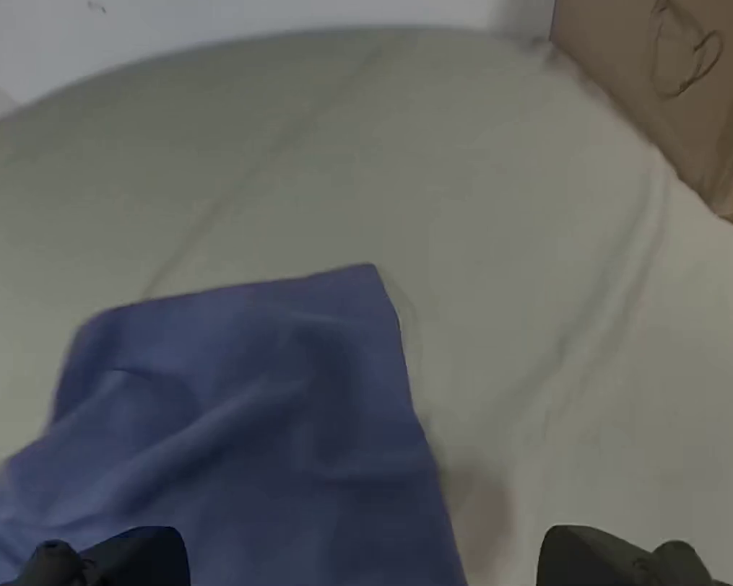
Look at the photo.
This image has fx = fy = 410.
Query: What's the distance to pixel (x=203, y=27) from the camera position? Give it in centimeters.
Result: 70.7 centimetres
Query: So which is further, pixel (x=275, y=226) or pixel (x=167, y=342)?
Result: pixel (x=275, y=226)
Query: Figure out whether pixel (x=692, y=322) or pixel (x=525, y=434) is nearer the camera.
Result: pixel (x=525, y=434)
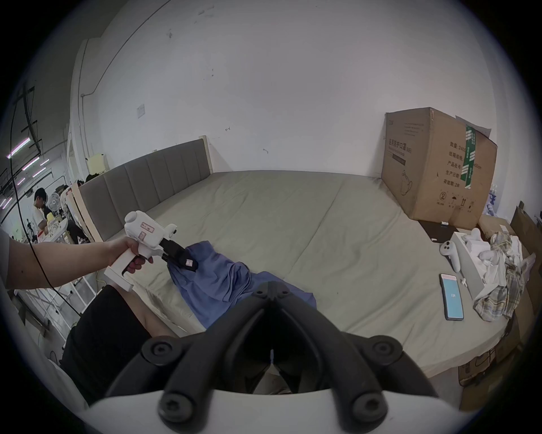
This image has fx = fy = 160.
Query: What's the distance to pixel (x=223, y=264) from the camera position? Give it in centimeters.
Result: 39.4 centimetres
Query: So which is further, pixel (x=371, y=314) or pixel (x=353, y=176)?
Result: pixel (x=353, y=176)
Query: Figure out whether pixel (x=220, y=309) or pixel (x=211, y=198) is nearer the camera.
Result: pixel (x=220, y=309)
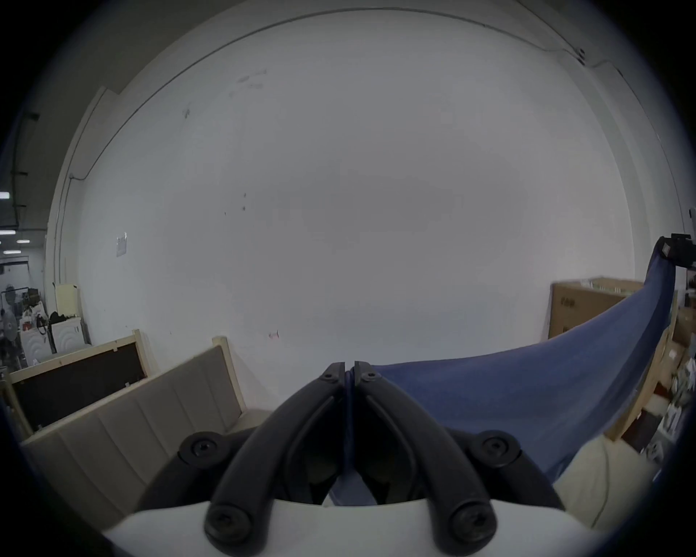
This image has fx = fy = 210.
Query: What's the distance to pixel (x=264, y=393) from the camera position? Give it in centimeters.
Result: 84.0 centimetres
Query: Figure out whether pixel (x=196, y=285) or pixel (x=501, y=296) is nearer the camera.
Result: pixel (x=501, y=296)
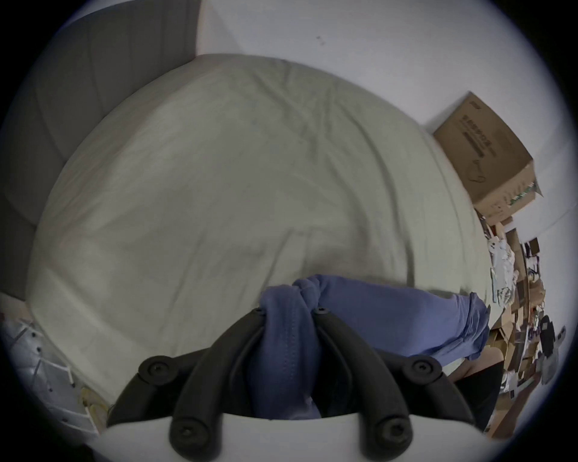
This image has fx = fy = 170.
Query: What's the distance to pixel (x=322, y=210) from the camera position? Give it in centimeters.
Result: 22.0 centimetres
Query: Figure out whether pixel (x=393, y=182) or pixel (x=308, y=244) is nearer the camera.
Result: pixel (x=308, y=244)
